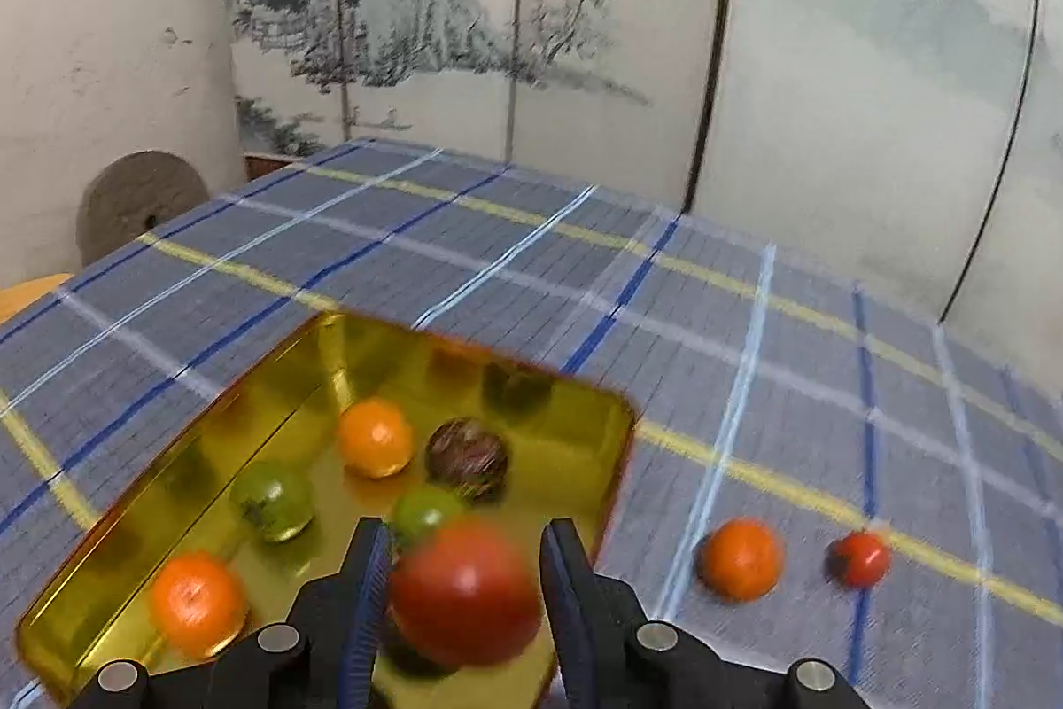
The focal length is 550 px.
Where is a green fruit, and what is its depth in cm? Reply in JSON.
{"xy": [271, 494], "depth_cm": 22.1}
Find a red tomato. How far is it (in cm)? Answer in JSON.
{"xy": [463, 594], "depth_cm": 11.1}
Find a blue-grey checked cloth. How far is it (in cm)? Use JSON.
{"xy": [803, 409], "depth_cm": 31.6}
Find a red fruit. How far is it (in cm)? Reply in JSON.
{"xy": [862, 557], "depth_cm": 20.5}
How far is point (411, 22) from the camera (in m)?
1.088
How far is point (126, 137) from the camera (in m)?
1.316
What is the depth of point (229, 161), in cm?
167.6
